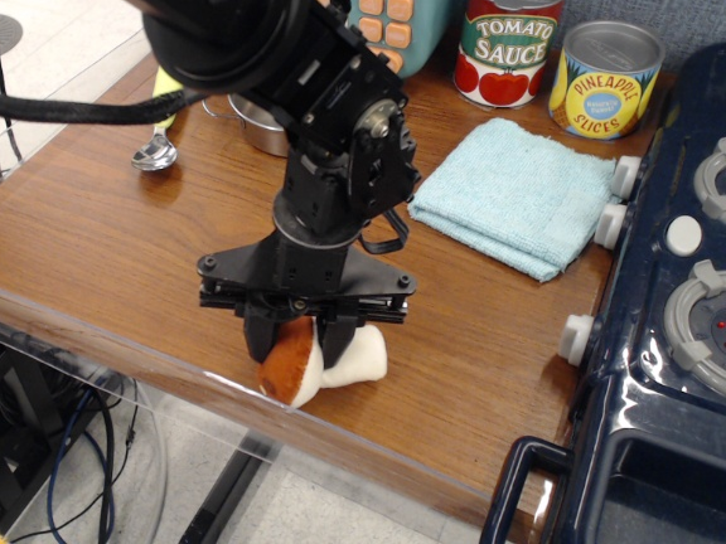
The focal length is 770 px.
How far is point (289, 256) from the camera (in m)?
0.330
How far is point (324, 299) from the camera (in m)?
0.372
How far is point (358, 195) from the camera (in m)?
0.288
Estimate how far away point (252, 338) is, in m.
0.375
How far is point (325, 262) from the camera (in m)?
0.334
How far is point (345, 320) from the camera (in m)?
0.364
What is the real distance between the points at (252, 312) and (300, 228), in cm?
6.3
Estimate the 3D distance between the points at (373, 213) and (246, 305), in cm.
8.7
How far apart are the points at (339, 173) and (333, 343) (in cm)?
11.6
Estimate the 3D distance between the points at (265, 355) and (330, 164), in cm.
13.5
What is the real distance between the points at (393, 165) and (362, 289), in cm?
8.4
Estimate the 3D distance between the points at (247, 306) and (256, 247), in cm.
2.8
